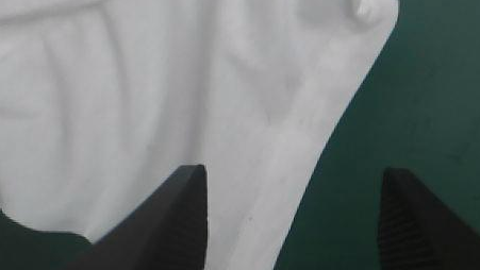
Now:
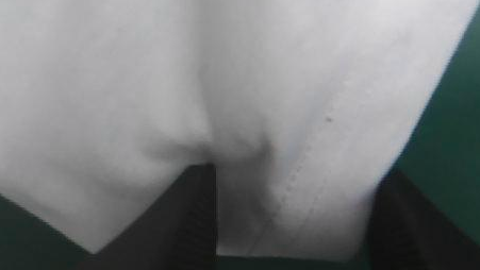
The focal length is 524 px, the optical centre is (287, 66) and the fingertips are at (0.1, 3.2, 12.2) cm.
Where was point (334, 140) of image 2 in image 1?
[253, 229]
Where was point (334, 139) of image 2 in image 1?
[253, 228]
